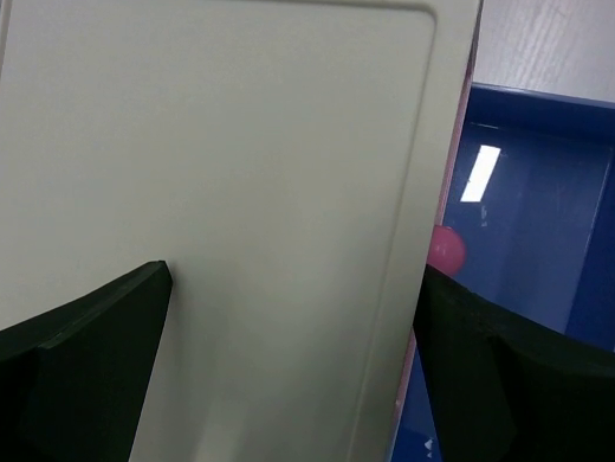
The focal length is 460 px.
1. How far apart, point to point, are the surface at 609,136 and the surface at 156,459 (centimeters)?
The vector from the surface at 609,136 to the surface at 156,459 has a length of 24.9 cm.
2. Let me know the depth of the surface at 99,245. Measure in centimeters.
The surface at 99,245 is at a depth of 15.9 cm.
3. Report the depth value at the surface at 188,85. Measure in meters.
Relative to the camera, the surface at 188,85 sits at a depth of 0.142 m.
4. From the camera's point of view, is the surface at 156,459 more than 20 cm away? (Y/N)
N.
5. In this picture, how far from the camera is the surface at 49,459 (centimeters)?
The distance between the lens and the surface at 49,459 is 8.3 cm.
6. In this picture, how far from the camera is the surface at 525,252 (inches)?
From the viewpoint of this photo, the surface at 525,252 is 10.1 in away.
